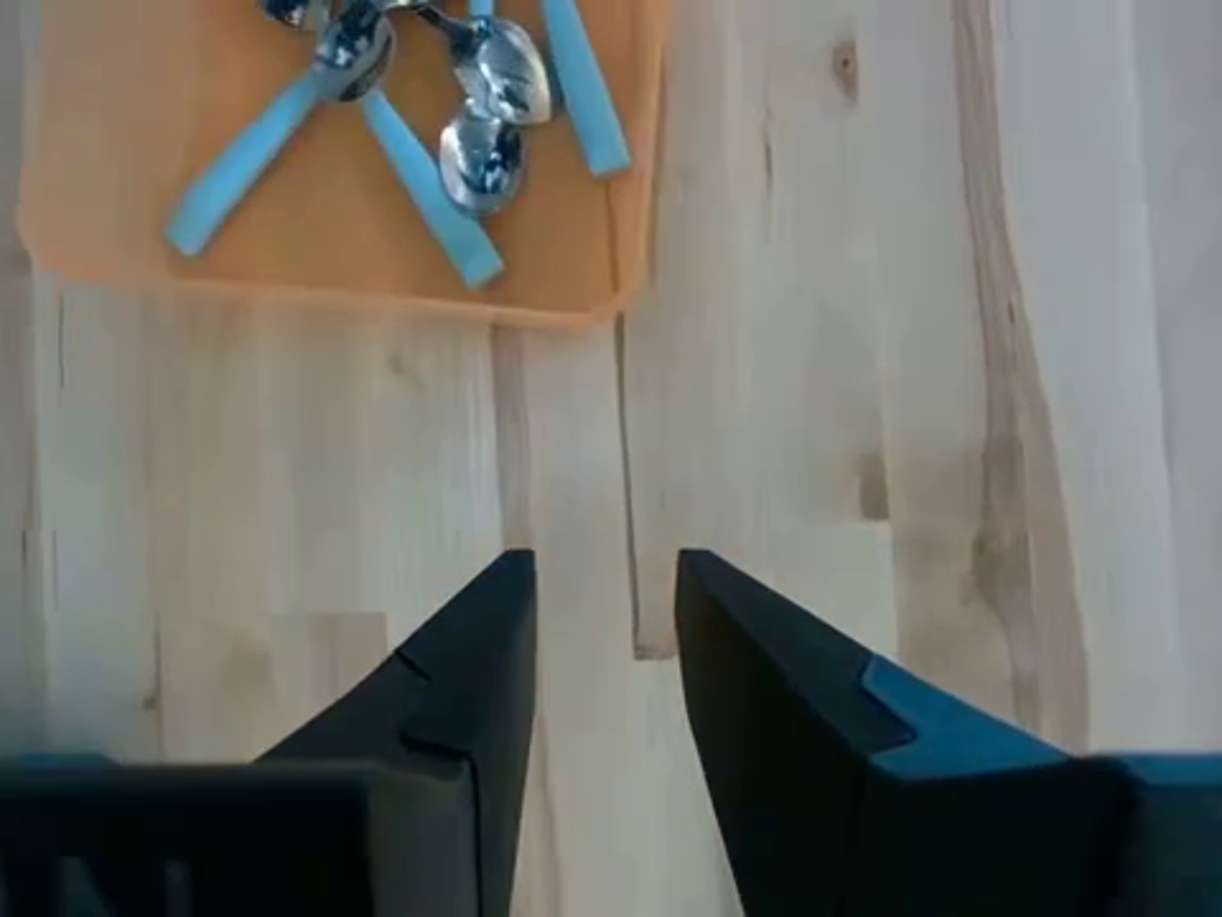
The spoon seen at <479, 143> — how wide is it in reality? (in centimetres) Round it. 3
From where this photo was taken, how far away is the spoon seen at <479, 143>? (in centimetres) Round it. 29
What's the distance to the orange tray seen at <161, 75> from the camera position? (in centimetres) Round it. 31
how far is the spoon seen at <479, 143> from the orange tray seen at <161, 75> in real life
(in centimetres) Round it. 13
